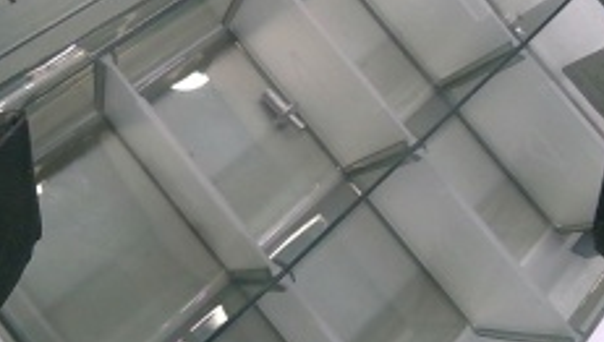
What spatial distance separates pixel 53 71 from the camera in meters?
0.120

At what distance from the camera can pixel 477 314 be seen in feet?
0.597

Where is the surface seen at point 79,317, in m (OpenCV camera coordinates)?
(-0.060, 0.039, 0.151)

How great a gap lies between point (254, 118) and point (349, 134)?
0.102 feet

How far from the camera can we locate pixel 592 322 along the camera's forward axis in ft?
0.507

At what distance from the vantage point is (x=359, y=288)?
7.09 inches

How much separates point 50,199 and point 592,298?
150 millimetres

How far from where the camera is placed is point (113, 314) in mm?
155

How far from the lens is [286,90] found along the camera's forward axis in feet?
0.583

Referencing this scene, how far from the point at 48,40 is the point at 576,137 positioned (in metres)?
0.153

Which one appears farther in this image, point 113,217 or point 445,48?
point 445,48

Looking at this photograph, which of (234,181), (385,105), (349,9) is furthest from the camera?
(349,9)

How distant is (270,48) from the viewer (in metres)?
0.167

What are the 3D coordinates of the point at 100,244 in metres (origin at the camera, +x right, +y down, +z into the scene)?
(-0.056, 0.020, 0.156)

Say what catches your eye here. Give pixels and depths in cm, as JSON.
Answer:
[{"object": "small metal screw", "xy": [278, 110], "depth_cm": 17.9}]

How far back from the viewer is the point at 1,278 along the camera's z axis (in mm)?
75

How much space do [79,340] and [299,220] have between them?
0.070m

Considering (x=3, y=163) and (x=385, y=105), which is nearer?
(x=3, y=163)
